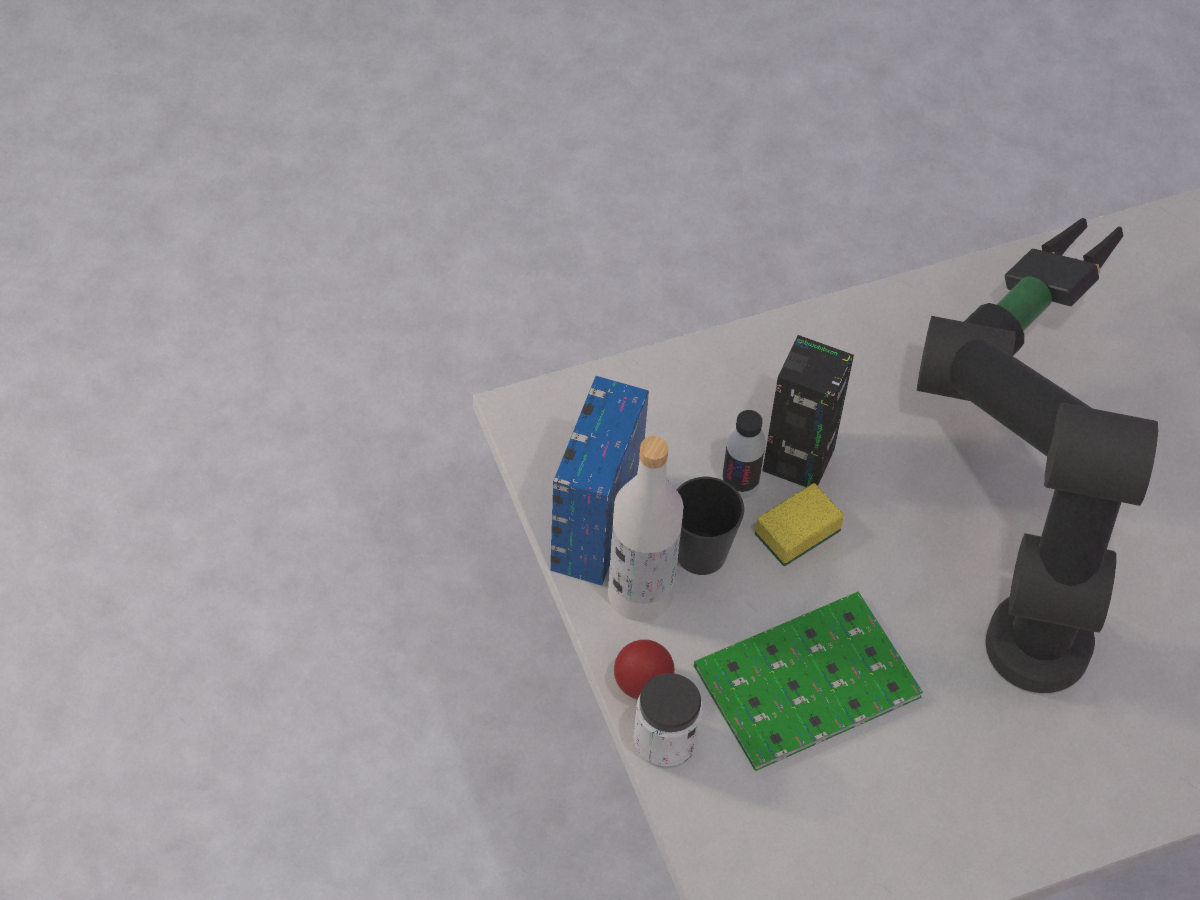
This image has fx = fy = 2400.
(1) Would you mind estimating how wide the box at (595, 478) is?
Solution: 7 cm
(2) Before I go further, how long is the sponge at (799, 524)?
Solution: 10 cm
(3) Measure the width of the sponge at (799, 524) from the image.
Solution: 6 cm
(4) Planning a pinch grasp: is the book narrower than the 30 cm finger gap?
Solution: yep
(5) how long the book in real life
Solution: 22 cm
